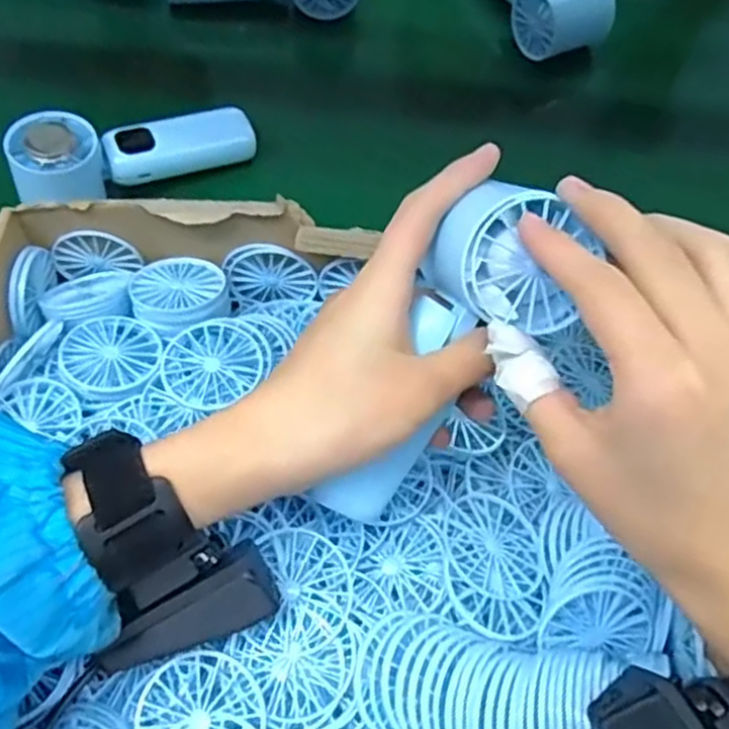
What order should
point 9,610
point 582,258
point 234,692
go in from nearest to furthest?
1. point 9,610
2. point 582,258
3. point 234,692

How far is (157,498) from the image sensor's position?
252 millimetres

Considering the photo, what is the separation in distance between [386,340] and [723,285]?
11.4 cm

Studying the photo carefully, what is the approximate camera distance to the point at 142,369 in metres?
0.37

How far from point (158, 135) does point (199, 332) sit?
16.6 cm

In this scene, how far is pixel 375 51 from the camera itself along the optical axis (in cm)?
62.4

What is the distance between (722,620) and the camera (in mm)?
242

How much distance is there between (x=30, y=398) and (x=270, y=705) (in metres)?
0.18

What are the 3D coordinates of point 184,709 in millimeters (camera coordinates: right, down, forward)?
(-72, 137, 296)

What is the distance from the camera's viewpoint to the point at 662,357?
0.23m

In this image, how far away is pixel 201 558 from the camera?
0.918 ft

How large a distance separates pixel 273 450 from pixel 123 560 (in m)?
0.06

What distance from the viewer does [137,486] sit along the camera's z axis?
0.819 feet

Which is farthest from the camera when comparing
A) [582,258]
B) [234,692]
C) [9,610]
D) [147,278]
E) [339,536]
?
[147,278]

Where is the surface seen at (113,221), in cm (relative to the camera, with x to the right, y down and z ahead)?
(-13.4, -7.6, 38.7)

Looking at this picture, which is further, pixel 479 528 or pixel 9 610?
pixel 479 528

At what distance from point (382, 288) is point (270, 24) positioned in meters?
0.42

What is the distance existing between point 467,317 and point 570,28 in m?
0.34

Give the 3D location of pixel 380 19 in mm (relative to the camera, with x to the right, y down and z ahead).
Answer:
(13, -292, 619)

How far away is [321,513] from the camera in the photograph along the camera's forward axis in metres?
0.35

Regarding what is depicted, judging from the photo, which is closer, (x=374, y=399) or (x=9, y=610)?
(x=9, y=610)

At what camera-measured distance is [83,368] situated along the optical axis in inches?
14.35

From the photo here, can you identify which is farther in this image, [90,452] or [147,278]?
[147,278]
